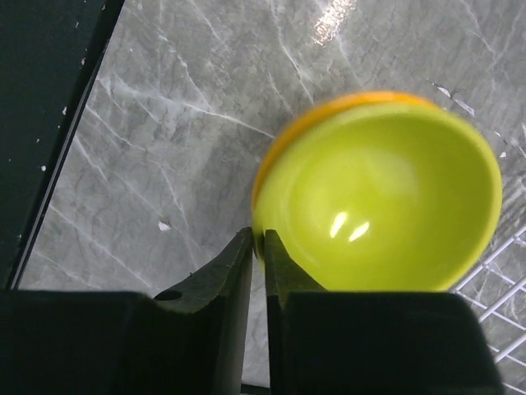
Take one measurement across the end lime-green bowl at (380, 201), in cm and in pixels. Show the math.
Real size ≈ 11.4 cm
Edges: (256, 196), (501, 196)
Size in pixels = 501 - 256 = 245 px
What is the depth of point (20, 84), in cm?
17.9
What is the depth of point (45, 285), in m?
0.242
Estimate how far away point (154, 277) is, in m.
0.247
